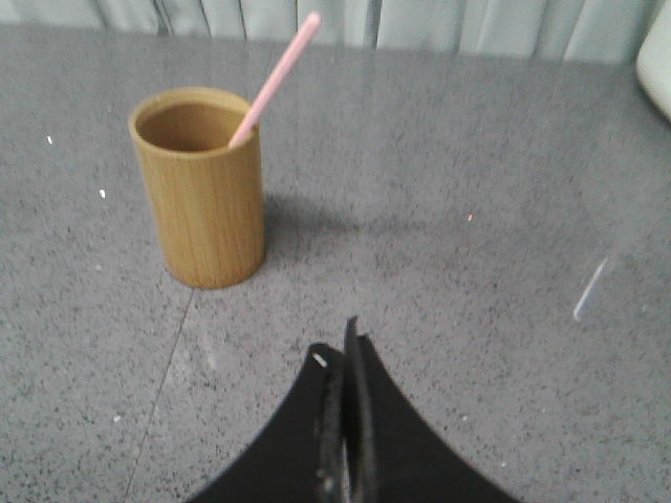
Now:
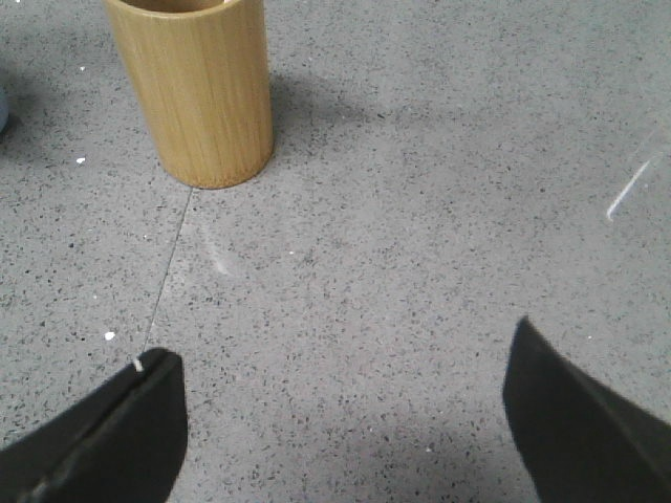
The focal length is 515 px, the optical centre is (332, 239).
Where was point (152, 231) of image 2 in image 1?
[158, 326]
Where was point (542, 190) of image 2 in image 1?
[495, 285]
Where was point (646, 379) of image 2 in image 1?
[595, 447]
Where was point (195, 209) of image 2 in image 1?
[196, 306]
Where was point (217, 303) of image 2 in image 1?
[214, 388]
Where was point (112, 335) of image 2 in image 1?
[119, 418]
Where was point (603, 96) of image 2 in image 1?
[541, 209]
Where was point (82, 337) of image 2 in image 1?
[92, 421]
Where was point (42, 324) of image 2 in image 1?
[56, 409]
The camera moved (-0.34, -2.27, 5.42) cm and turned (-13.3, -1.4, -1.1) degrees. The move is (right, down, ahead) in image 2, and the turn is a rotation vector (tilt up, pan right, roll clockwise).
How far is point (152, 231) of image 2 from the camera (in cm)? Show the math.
Same point in image 1: (158, 326)
Lens distortion: small
Corrected for the turn = (158, 326) rotated by (13.3, 1.4, 1.1) degrees = (173, 202)
Disparity in y = 202 − 231 = -29 px
Pixels from centre = 202 − 239 = -37 px
Depth = (focal length × move down − pixels from centre × move ahead) / disparity = (515 × (-2.27) − (-37) × 5.42) / (-29) = (-1169.05 − (-200.54)) / (-29) = -968.51 / (-29) = 33.4 cm
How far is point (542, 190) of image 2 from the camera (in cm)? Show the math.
Same point in image 1: (495, 285)
Lens distortion: small
Corrected for the turn = (495, 285) rotated by (13.3, 1.4, 1.1) degrees = (510, 168)
Disparity in x = 510 − 542 = -32 px
Pixels from centre = 510 − 332 = 178 px
Depth = (focal length × move right − pixels from centre × move ahead) / disparity = (515 × (-0.34) − 178 × 5.42) / (-32) = (-175.1 − 964.76) / (-32) = -1139.86 / (-32) = 35.6 cm
